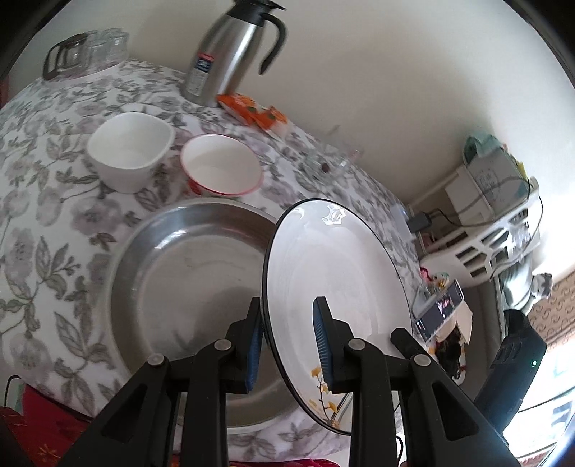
depth gap the point at 276,392 vs the point at 293,265: 0.031 metres
distance from camera to the point at 135,86: 0.301 metres
distance camera to the point at 458,186: 0.552 metres
